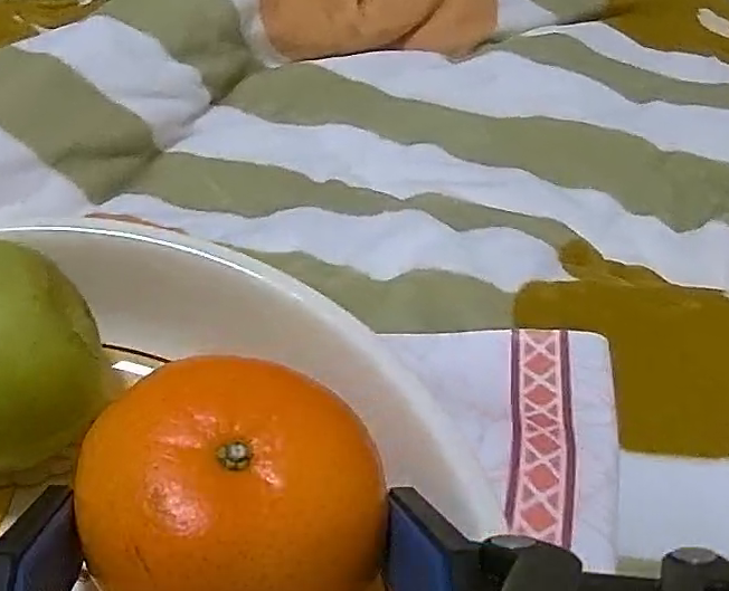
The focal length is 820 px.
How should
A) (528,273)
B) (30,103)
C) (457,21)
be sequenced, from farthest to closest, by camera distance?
1. (457,21)
2. (30,103)
3. (528,273)

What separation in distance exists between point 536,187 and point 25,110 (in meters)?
0.35

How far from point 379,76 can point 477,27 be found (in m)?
0.12

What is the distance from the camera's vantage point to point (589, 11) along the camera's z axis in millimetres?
778

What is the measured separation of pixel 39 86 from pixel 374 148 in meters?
0.24

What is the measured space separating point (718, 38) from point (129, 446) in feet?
2.77

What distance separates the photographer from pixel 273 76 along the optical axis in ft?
2.16

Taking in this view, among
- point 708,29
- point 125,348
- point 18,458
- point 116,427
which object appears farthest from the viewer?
point 708,29

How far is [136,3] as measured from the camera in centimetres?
60.9

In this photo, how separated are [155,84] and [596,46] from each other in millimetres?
406

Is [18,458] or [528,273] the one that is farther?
[528,273]

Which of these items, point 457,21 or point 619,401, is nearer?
point 619,401

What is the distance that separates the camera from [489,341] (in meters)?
0.26

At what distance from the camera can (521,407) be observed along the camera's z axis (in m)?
0.24

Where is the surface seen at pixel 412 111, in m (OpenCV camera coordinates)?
(0.039, -0.143, 0.644)

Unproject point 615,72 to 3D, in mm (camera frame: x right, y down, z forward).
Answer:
(227, -195, 701)

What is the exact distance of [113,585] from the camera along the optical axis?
0.12 m

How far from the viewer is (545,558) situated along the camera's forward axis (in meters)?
0.10

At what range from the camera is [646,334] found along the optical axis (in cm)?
38.7

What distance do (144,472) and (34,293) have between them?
0.189 ft

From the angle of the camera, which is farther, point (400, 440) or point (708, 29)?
point (708, 29)

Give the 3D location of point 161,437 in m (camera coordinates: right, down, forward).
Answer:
(-0.031, 0.022, 0.126)

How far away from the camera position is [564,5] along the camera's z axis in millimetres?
769
